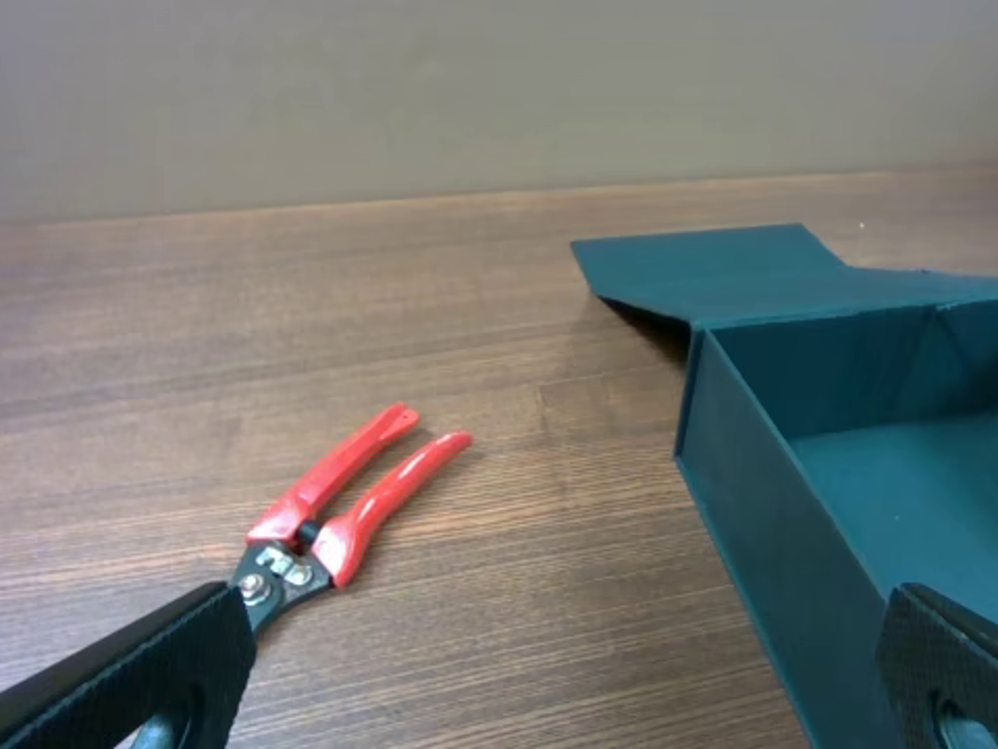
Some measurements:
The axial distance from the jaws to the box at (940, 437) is 23.8 centimetres.
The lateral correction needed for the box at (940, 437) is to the right.
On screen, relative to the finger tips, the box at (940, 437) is higher.
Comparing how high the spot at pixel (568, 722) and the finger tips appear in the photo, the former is lower.
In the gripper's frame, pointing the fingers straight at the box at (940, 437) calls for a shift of 19.8 centimetres right and 11.5 centimetres down.
